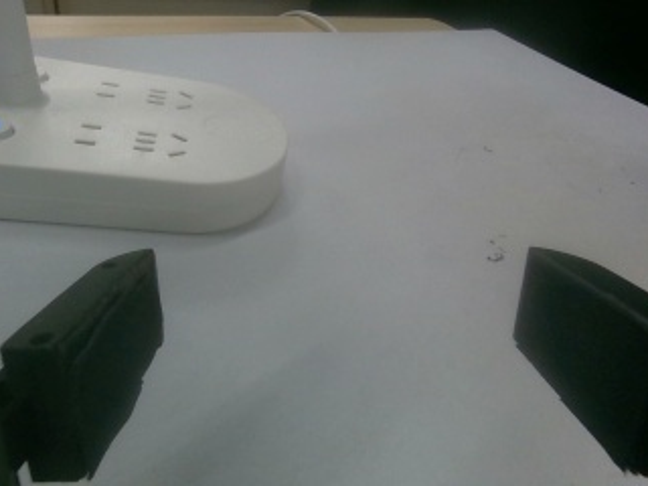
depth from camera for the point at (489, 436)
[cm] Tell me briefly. The z-distance from the camera to the point at (489, 436) is 16.5cm.
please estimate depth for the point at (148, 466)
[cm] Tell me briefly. Looking through the camera, the point at (148, 466) is about 12.7cm away.
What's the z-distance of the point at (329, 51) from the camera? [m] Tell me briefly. Relative to the camera, the point at (329, 51) sits at a depth of 0.416m.
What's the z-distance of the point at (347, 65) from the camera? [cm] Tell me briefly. From the lens, the point at (347, 65) is about 40.2cm away.
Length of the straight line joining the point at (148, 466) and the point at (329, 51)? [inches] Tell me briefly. Between the point at (148, 466) and the point at (329, 51), the distance is 15.2in.
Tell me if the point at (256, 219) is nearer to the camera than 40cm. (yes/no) Yes
